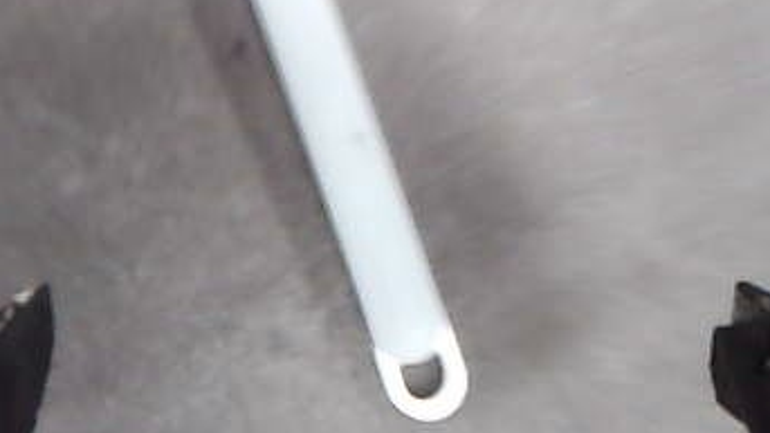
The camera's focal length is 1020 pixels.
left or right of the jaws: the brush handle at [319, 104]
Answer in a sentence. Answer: With the gripper as reference, the brush handle at [319, 104] sits to the left.
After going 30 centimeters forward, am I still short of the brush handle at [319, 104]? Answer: No
